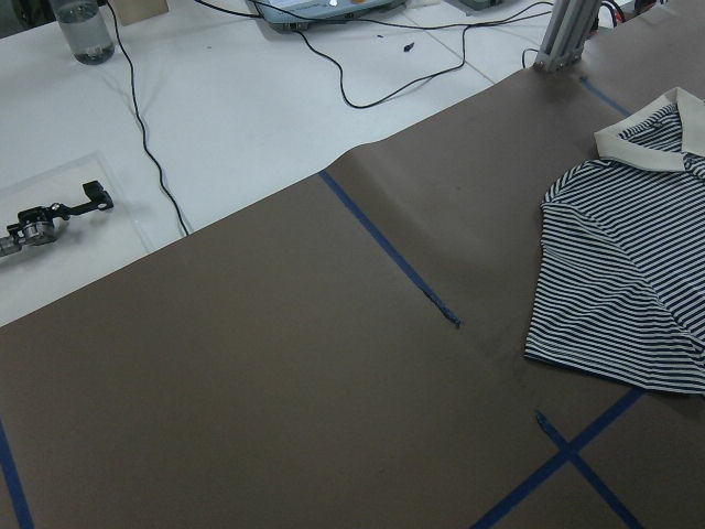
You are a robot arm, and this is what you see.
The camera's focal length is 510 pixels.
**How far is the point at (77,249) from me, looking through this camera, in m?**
Its depth is about 0.685 m.

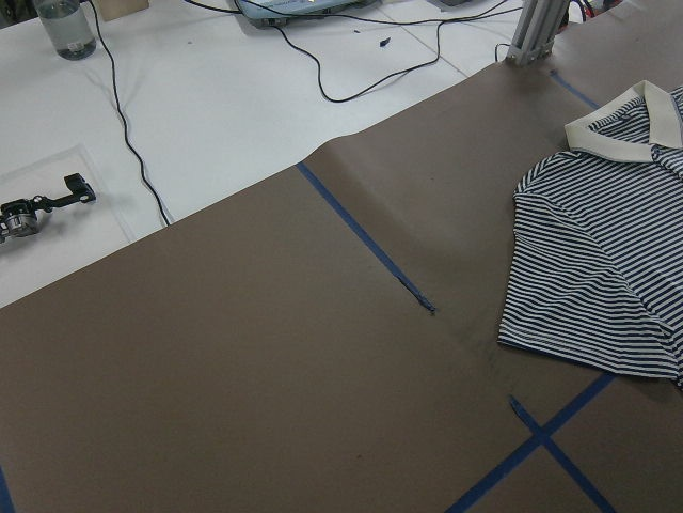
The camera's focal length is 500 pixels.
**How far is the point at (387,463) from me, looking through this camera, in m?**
Its depth is about 0.431 m.

